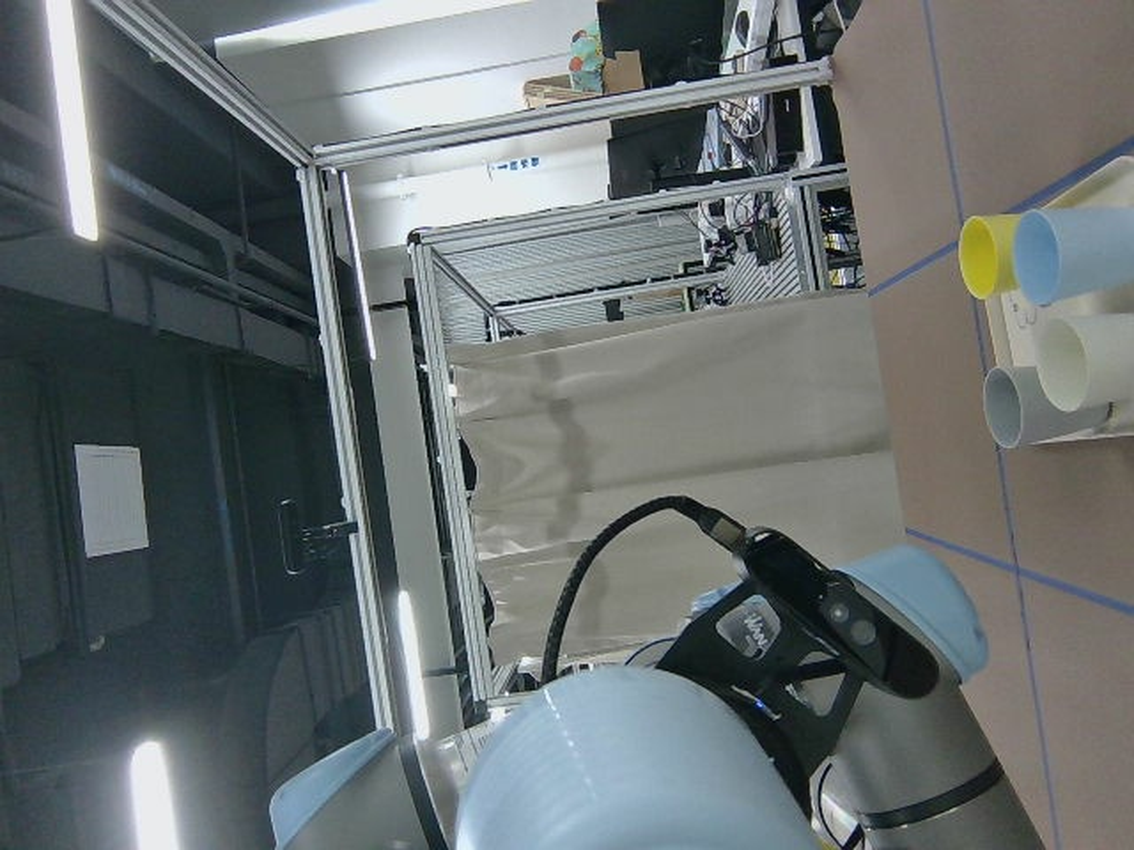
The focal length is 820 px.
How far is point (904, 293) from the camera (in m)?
1.198
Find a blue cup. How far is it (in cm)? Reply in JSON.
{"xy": [1069, 252], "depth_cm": 62.3}
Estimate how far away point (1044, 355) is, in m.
0.677
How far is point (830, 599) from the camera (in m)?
0.356
